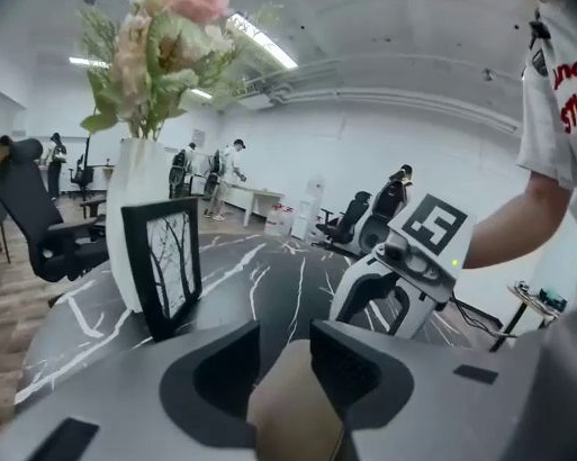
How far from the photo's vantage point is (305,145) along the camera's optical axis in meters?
3.432

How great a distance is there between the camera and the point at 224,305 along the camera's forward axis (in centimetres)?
23.5

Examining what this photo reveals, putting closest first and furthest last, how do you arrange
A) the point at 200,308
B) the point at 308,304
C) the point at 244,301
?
the point at 200,308 < the point at 244,301 < the point at 308,304

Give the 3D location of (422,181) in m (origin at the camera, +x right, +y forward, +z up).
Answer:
(2.201, 2.347, 0.828)

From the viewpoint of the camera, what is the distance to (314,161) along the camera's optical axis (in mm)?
3343

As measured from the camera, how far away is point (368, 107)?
2.711 meters

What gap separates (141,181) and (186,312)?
17.4cm

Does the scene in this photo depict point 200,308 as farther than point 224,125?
No

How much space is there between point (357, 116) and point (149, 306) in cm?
384.3

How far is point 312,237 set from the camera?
3.181 meters

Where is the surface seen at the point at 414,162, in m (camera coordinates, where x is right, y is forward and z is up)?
(2.113, 2.393, 1.164)

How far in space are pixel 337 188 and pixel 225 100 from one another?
3951mm

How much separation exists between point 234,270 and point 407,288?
1.013 feet

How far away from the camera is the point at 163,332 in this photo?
0.141m

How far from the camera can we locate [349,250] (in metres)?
2.711

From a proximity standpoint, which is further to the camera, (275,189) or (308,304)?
(275,189)

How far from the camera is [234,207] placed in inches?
178.92
